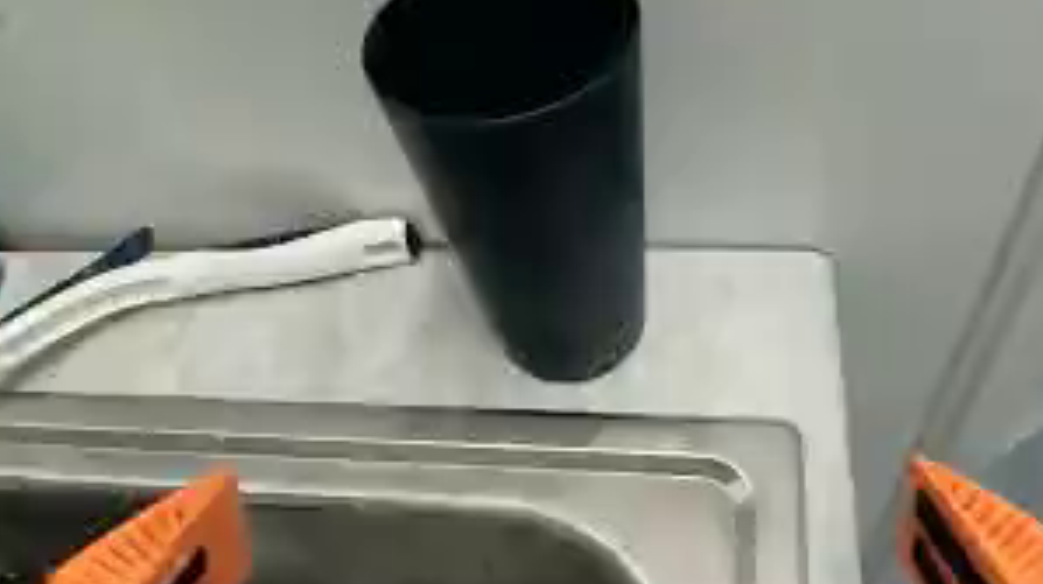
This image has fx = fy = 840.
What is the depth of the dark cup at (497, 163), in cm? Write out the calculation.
True span ≈ 7.6 cm
Edge pixels: (410, 165), (640, 160)
Apparent span = √((640 − 410)² + (165 − 160)²) = 230 px
Distance = focal length × true span ÷ apparent span = 840 × 7.6 ÷ 230 = 27.8 cm
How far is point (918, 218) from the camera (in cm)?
38.1
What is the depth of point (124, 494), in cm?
38.5
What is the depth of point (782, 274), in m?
0.400
